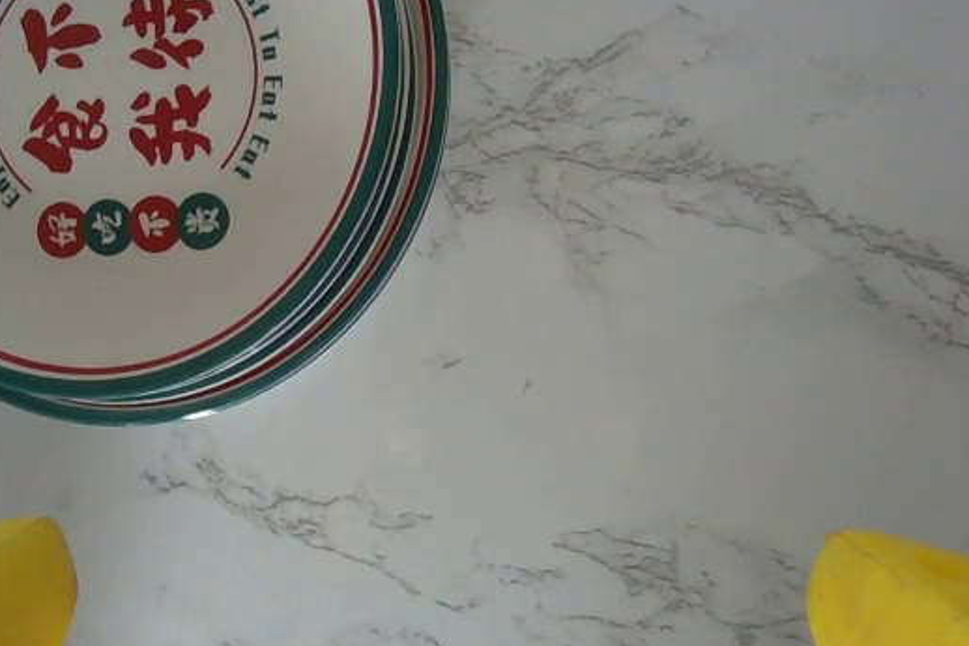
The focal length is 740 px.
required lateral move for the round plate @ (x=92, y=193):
left
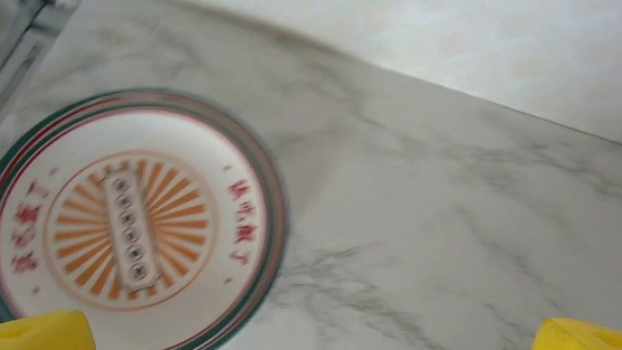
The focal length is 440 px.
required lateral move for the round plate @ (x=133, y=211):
left
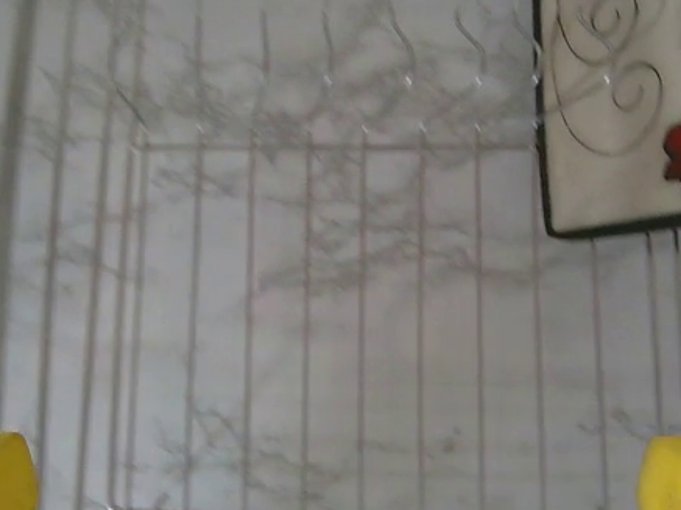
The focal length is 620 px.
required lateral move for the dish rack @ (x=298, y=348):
left
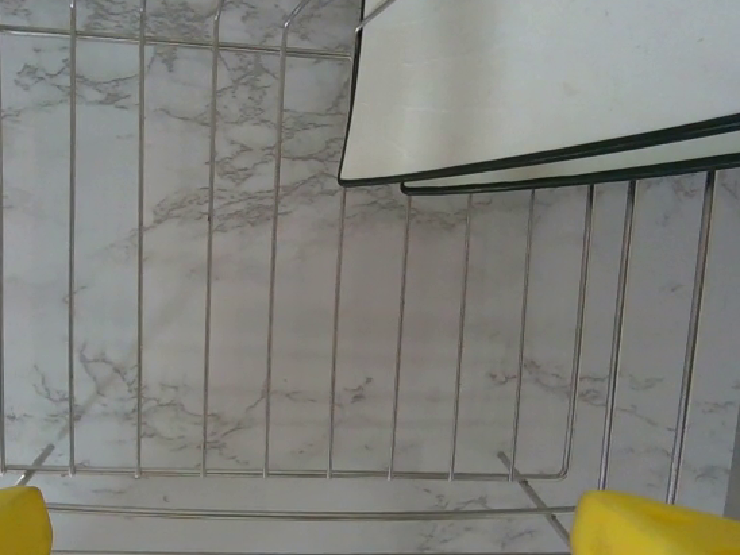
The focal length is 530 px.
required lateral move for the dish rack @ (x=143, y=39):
left
